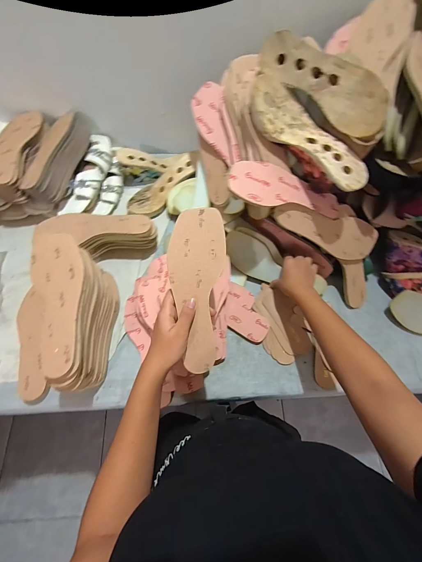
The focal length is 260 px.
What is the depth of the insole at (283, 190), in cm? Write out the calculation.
Opposite edges: (228, 182), (337, 201)
Physical size ≈ 20.5 cm
Size in pixels = √((337 − 228)² + (201 − 182)²) = 111 px
Depth = focal length × physical size ÷ size in pixels = 260 × 20.5 ÷ 111 = 48.0 cm
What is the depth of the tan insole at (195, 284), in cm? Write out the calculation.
Opposite edges: (196, 208), (196, 374)
Physical size ≈ 24.2 cm
Size in pixels = 374 − 208 = 166 px
Depth = focal length × physical size ÷ size in pixels = 260 × 24.2 ÷ 166 = 37.9 cm
